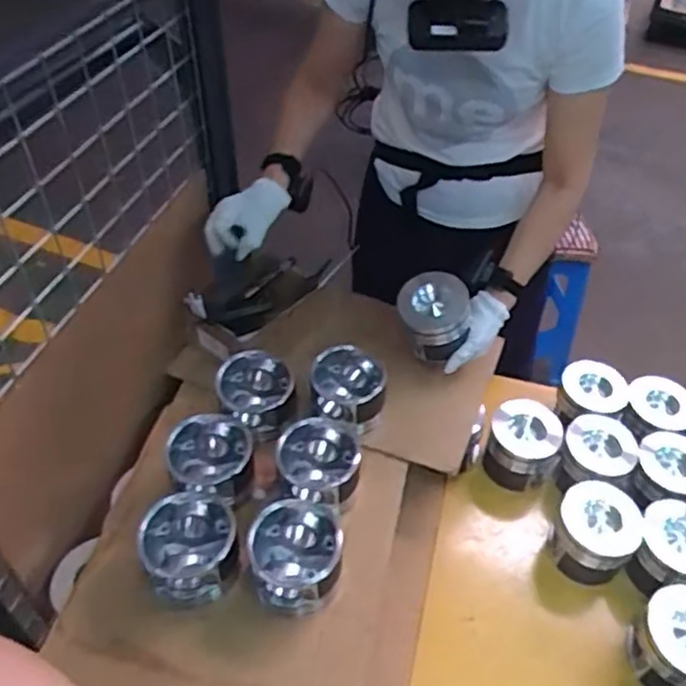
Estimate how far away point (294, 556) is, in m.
0.798
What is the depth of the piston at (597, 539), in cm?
102.6
